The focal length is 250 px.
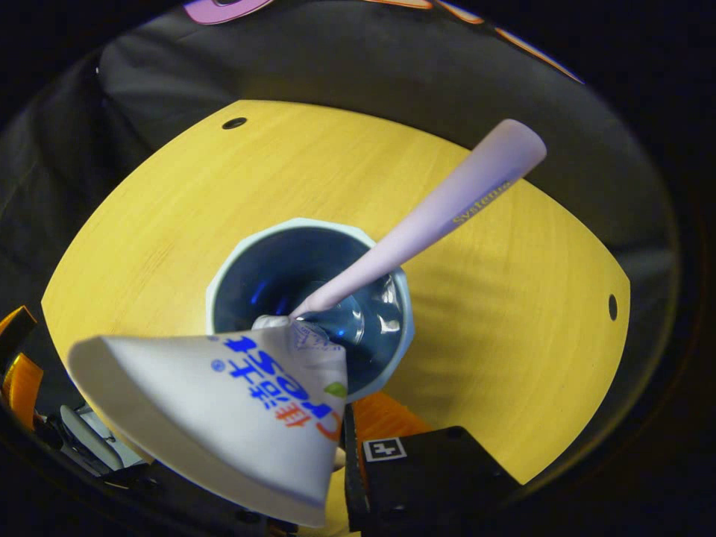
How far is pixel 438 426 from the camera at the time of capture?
143 mm

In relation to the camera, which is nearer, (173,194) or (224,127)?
(173,194)

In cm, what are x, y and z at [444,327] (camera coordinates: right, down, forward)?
(7.0, 5.2, 17.7)

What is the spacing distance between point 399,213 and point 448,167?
117 millimetres

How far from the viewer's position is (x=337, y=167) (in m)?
0.243

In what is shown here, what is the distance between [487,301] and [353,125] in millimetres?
301

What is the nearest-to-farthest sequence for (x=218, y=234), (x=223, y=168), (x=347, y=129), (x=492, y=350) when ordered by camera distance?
(x=492, y=350) → (x=218, y=234) → (x=223, y=168) → (x=347, y=129)

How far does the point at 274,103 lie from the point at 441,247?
0.411 meters

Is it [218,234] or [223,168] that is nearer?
[218,234]

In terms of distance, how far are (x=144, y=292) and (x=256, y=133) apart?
28.3 cm

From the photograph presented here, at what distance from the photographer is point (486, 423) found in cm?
14.0

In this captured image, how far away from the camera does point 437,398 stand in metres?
0.154

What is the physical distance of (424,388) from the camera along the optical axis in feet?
0.514

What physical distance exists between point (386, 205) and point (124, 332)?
31.4cm

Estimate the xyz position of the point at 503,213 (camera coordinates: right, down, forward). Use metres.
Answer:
(0.167, -0.070, 0.228)

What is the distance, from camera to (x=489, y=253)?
0.674 ft

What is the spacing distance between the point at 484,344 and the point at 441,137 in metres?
0.316

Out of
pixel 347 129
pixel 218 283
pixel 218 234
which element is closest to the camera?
pixel 218 283

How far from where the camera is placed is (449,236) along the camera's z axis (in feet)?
0.687

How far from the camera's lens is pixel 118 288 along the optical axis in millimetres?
166

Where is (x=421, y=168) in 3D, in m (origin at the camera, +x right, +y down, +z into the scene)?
(0.077, -0.129, 0.249)

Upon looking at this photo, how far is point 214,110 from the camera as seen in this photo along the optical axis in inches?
13.17

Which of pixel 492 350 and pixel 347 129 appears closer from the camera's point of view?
pixel 492 350
